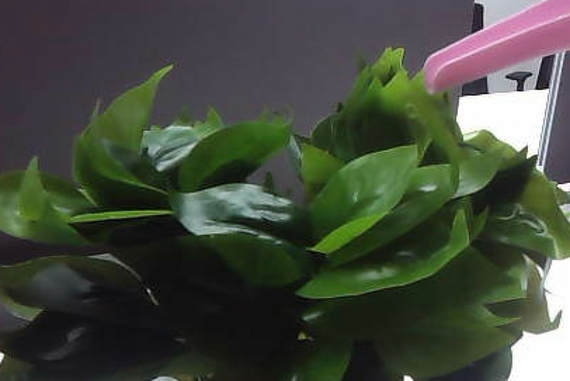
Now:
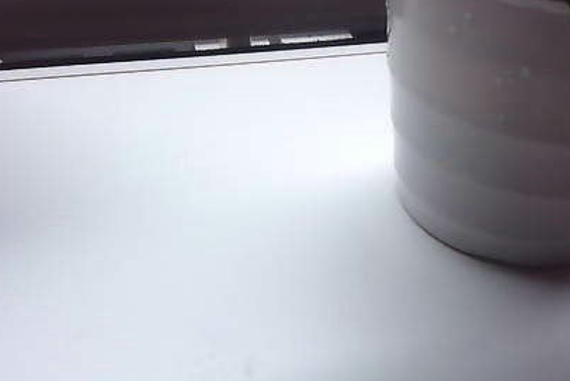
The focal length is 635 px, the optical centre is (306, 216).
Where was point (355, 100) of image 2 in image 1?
out of view
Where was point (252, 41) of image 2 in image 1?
hidden
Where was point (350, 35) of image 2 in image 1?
hidden
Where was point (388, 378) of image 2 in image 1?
out of view
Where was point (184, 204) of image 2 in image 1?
out of view
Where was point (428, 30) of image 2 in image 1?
out of view
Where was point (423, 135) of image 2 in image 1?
out of view
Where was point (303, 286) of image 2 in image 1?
out of view
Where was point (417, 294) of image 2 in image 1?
out of view
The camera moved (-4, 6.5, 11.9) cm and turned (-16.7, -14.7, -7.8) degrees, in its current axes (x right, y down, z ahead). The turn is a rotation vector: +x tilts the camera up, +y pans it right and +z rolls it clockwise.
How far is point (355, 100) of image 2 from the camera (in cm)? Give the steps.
In image 1: out of view, so can't triangulate
Estimated depth ≈ 43.0 cm
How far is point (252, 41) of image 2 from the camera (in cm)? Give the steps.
In image 1: hidden, so can't triangulate
Estimated depth ≈ 52.9 cm
